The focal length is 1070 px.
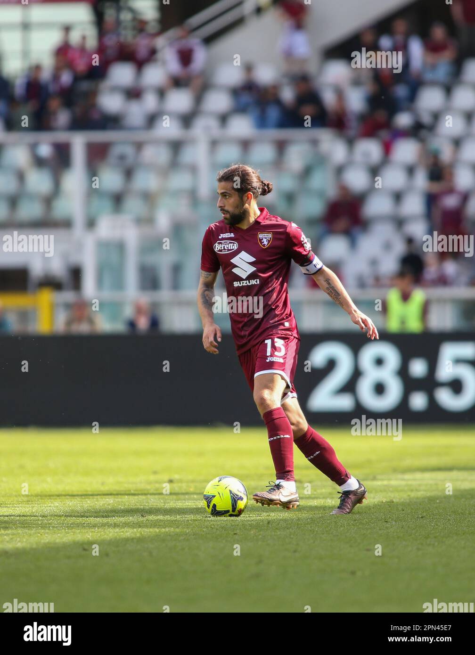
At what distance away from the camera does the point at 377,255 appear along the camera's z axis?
18.2 meters

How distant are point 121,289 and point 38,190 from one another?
130 inches

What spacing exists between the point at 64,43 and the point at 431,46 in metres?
7.57

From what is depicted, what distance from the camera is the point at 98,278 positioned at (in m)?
17.3

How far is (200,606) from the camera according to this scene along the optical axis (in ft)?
13.6

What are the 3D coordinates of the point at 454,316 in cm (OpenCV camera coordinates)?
(301, -15, 1482)

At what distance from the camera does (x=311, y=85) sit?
66.2 ft

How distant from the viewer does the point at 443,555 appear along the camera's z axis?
516 cm

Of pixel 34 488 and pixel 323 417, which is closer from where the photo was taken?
pixel 34 488

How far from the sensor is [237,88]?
21156 mm

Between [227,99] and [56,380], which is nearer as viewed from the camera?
[56,380]

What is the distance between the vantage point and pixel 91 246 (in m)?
17.4

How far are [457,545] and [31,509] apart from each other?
9.31 feet

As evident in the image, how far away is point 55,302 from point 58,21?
1063 cm

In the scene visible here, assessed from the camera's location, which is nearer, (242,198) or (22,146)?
(242,198)

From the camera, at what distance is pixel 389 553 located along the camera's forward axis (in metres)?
5.20

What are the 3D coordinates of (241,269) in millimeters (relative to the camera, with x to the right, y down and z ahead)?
(23, -374, 6871)

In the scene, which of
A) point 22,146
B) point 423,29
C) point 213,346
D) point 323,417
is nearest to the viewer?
point 213,346

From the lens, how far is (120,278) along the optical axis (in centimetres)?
1691

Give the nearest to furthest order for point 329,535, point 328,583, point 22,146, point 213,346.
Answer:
point 328,583 → point 329,535 → point 213,346 → point 22,146

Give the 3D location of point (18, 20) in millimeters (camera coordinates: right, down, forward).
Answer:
(-4938, -6911, 24078)

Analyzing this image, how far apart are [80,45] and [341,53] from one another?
216 inches

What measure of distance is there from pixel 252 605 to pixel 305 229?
1458 cm
